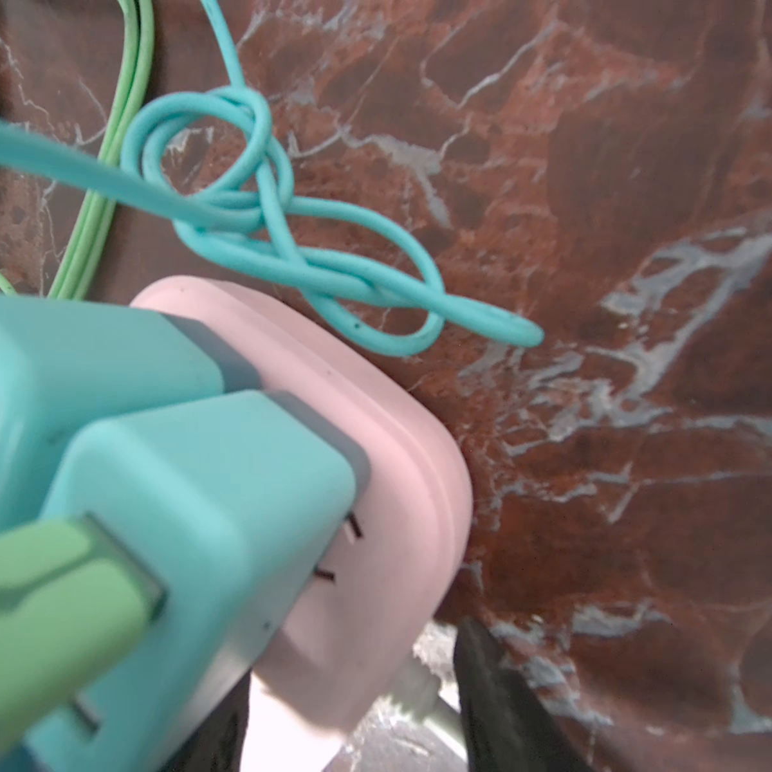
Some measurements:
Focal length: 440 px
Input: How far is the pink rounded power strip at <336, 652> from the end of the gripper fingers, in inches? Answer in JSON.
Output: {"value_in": 0.3}
